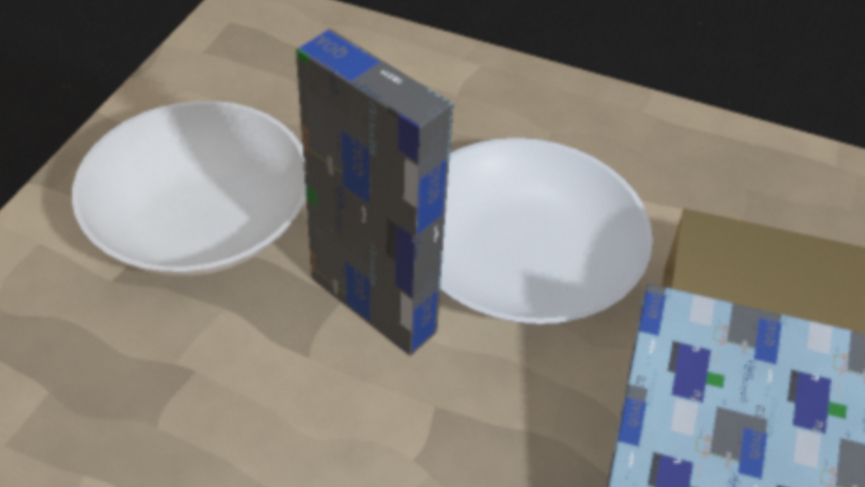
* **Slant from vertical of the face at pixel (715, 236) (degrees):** 90
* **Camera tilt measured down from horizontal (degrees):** 49
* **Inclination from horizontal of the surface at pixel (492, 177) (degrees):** 37
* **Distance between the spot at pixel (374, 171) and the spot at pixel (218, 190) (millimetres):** 183
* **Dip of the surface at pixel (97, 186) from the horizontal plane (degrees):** 54
